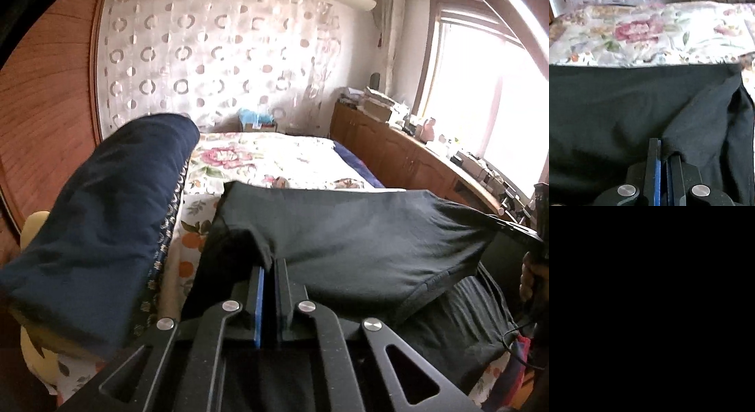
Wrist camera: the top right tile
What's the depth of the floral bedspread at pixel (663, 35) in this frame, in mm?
Estimated at 1022 millimetres.
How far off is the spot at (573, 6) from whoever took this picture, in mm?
I'd estimate 2096 millimetres.
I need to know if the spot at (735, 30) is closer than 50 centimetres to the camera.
No.
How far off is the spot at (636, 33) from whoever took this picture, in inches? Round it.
Maybe 42 inches.
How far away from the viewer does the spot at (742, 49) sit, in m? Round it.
The spot at (742, 49) sits about 0.88 metres away.
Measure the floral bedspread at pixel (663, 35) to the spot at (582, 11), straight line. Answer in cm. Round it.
Somewhere around 67 centimetres.
